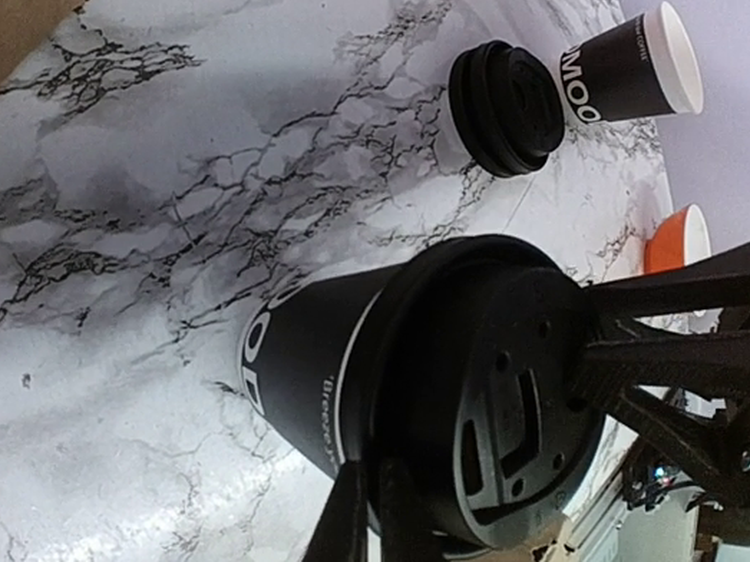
how much left or right till im lined up with the cup at <635, 70>
Answer:
189mm to the right
How much higher or lower than the tool line is the cup at <635, 70>, as seen by the wrist camera?
Answer:
65mm up
Please tell me the depth of the cup at <635, 70> as seen from the camera.
Answer:
297mm
